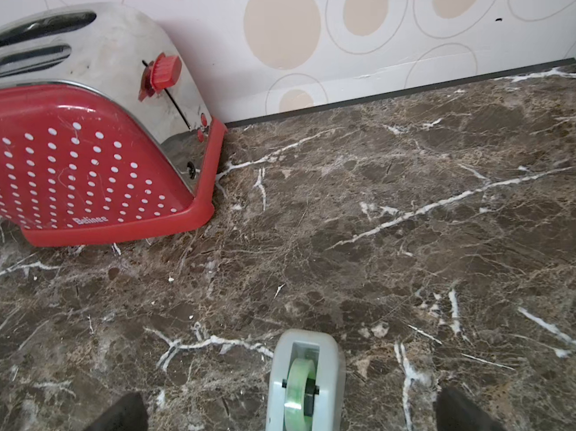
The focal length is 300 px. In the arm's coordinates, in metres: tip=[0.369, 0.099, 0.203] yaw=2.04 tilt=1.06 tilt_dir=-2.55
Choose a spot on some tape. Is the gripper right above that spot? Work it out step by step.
Tape: at (305, 414)
Where the gripper would land: (335, 429)
Error right in the image: about -0.021 m
Error up in the image: about 0.009 m
Image right, in the arm's axes = (cos(yaw), sin(yaw)) = (cos(2.04), sin(2.04)) = (-0.452, 0.892)
Image up, in the arm's axes = (-sin(yaw), cos(yaw)) = (-0.892, -0.452)
Move = error right * image right + error up * image up = -0.021 * (-0.452, 0.892) + 0.009 * (-0.892, -0.452) = (0.001, -0.023) m
New position = tip + move = (0.369, 0.099) + (0.001, -0.023) = (0.370, 0.076) m
Length of the move = sqrt(0.001^2 + (-0.023)^2) = 0.023 m
Lined up (within 0.02 m)? 0.023 >= 0.02, so no
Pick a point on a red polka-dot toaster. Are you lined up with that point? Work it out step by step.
Red polka-dot toaster: at (51, 166)
Where the gripper would land: (335, 429)
Error right in the image: about -0.251 m
Error up in the image: about 0.200 m
Image right, in the arm's axes = (cos(yaw), sin(yaw)) = (cos(2.04), sin(2.04)) = (-0.452, 0.892)
Image up, in the arm's axes = (-sin(yaw), cos(yaw)) = (-0.892, -0.452)
Move = error right * image right + error up * image up = -0.251 * (-0.452, 0.892) + 0.200 * (-0.892, -0.452) = (-0.065, -0.314) m
New position = tip + move = (0.369, 0.099) + (-0.065, -0.314) = (0.304, -0.215) m
Length of the move = sqrt((-0.065)^2 + (-0.314)^2) = 0.321 m
Lined up (within 0.02 m)? 0.321 >= 0.02, so no
